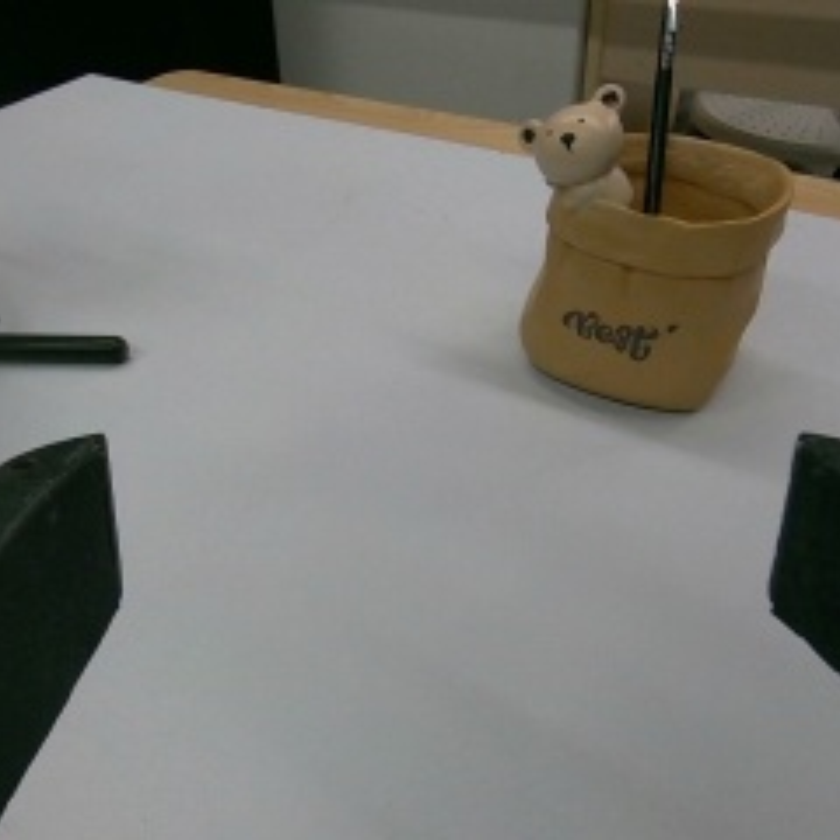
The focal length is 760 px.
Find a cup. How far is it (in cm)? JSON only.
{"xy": [642, 302], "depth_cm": 25.1}
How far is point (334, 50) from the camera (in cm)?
167.0
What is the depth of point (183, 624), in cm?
22.5
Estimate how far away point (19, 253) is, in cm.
41.3
